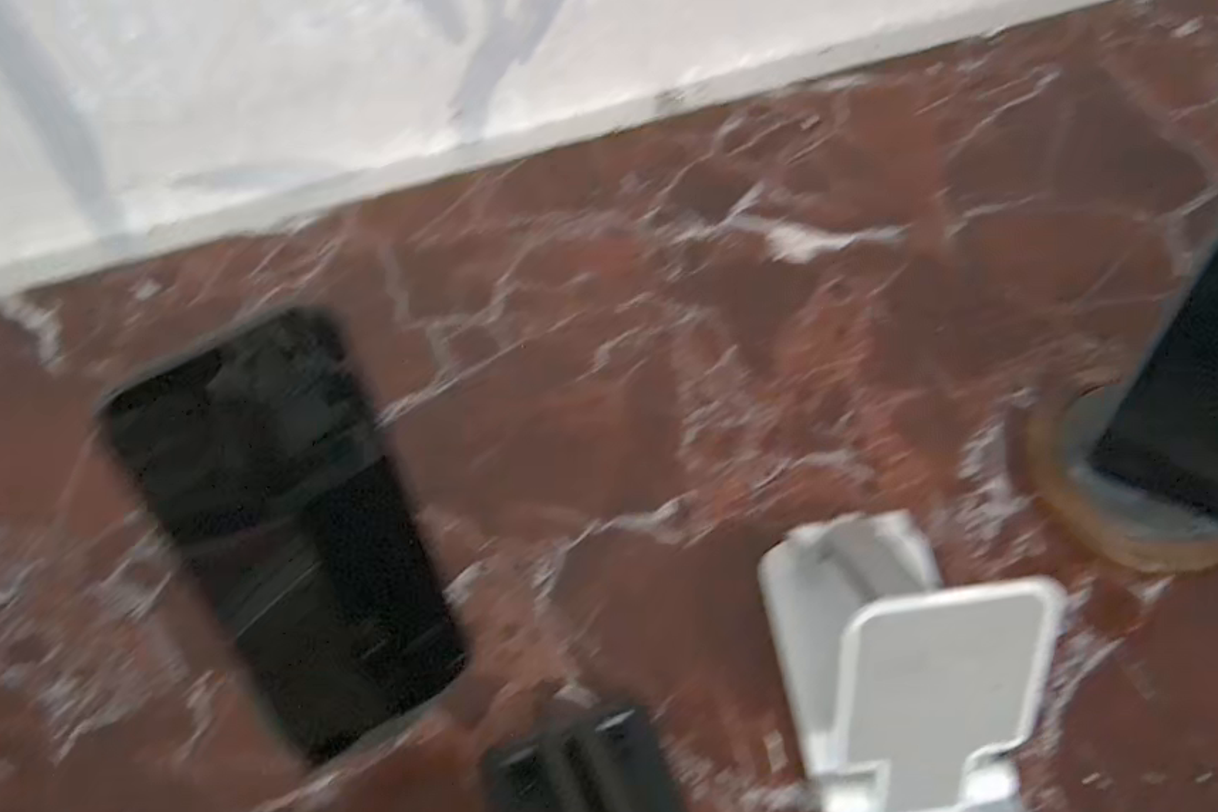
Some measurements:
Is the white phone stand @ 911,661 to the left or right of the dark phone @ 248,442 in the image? Right.
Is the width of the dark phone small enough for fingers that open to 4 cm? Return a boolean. False
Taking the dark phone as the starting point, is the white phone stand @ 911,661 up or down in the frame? Down.
